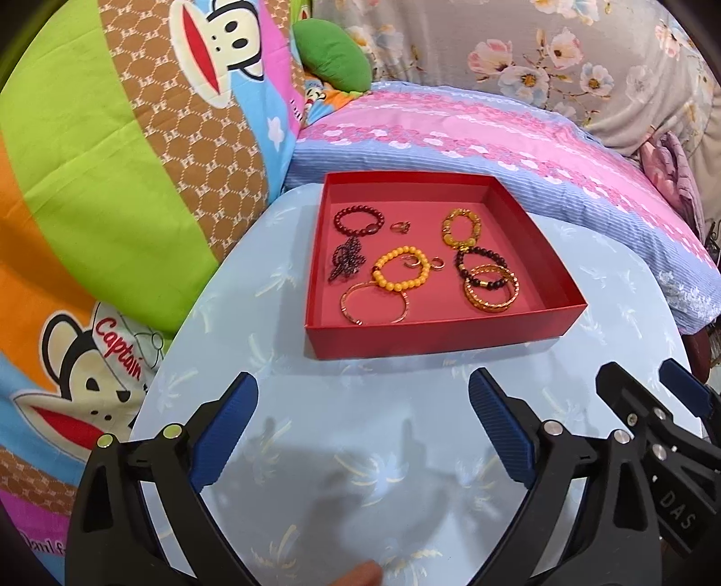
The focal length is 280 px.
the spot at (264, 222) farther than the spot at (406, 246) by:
5.0 cm
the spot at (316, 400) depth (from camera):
19.9 cm
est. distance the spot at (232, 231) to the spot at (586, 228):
54.8 cm
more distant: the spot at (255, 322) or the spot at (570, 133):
the spot at (570, 133)
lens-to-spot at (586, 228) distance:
34.8 cm
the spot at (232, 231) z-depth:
31.9 cm
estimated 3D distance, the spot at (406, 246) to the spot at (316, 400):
18.9 cm
